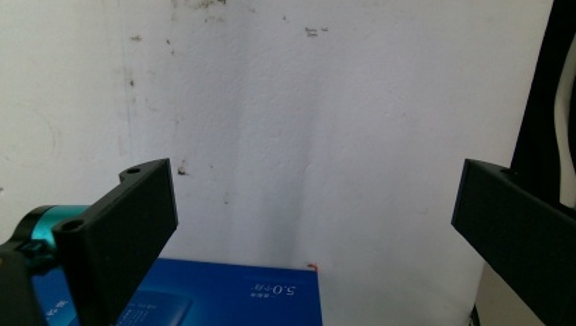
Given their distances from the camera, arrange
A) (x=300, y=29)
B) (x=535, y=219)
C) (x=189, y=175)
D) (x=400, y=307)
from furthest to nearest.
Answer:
(x=400, y=307), (x=189, y=175), (x=300, y=29), (x=535, y=219)

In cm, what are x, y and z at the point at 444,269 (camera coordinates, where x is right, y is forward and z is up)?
(13.3, 24.9, -9.1)

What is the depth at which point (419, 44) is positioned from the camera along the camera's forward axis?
20.6 centimetres

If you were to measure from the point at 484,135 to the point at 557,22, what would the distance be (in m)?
0.086

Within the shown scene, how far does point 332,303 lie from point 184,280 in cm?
12.8

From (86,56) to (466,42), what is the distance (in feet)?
0.893

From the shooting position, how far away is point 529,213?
0.072 m

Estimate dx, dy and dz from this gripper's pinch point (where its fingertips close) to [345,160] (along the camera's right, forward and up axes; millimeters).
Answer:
(35, 114, 9)

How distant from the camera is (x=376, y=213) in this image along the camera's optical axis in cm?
23.8

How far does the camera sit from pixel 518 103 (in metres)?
0.215

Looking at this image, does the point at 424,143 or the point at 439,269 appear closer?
the point at 424,143

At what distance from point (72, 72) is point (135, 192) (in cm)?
19.8

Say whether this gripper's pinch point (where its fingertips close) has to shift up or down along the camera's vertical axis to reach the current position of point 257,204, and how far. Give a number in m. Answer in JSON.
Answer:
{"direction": "down", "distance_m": 0.026}

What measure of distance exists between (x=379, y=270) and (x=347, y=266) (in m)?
0.028

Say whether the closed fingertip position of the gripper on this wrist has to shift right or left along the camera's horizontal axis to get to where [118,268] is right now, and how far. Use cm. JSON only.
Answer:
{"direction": "left", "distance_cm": 4.9}

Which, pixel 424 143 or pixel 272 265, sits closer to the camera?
pixel 424 143

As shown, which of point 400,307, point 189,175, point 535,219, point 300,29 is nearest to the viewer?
point 535,219

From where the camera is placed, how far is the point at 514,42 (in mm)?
205

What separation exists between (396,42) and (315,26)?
0.189 ft

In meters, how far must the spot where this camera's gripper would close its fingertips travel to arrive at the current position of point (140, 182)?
0.060

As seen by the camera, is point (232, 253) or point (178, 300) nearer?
point (178, 300)

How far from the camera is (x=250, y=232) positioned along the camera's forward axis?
0.244 meters

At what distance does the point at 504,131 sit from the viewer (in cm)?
22.0

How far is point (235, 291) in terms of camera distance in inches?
8.58

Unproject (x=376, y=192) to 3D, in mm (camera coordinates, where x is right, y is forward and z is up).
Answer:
(70, 233, -23)

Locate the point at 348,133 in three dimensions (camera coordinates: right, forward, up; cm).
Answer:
(4.5, 22.2, 2.2)

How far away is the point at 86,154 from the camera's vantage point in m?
0.230
